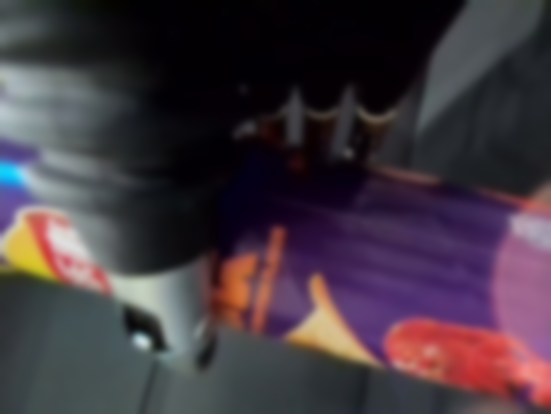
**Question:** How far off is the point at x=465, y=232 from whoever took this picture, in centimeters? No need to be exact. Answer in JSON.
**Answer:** {"value_cm": 8}

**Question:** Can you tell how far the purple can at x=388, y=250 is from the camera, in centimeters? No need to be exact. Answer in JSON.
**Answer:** {"value_cm": 8}

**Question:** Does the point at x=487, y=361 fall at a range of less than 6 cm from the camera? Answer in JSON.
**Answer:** {"value": false}

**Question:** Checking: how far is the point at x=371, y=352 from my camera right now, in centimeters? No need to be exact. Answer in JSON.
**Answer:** {"value_cm": 8}

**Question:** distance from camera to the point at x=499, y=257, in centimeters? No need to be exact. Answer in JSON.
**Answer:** {"value_cm": 8}

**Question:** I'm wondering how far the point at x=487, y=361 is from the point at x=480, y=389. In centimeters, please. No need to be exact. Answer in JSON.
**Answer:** {"value_cm": 1}

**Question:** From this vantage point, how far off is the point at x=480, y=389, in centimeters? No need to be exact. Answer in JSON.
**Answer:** {"value_cm": 8}

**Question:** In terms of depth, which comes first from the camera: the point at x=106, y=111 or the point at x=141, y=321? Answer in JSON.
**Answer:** {"value": "point at x=106, y=111"}

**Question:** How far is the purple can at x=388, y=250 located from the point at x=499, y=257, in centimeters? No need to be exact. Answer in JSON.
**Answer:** {"value_cm": 3}

